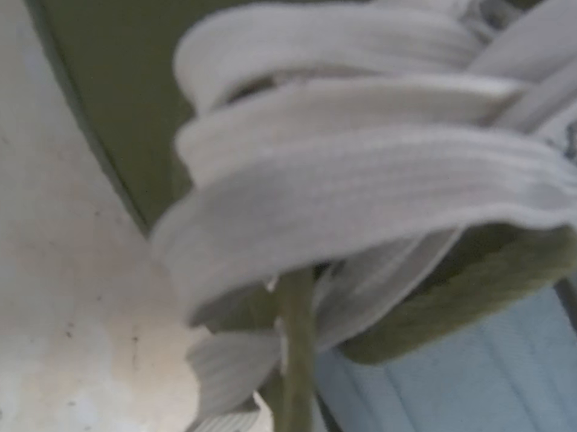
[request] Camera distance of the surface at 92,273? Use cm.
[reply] 12.2 cm.
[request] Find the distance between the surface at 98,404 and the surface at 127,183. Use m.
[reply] 0.064 m.
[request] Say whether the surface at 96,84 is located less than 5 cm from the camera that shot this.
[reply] No.
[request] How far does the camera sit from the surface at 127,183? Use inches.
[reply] 4.8 in.
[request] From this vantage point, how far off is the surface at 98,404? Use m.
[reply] 0.123 m.
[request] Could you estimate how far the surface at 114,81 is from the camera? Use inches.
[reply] 4.8 in.
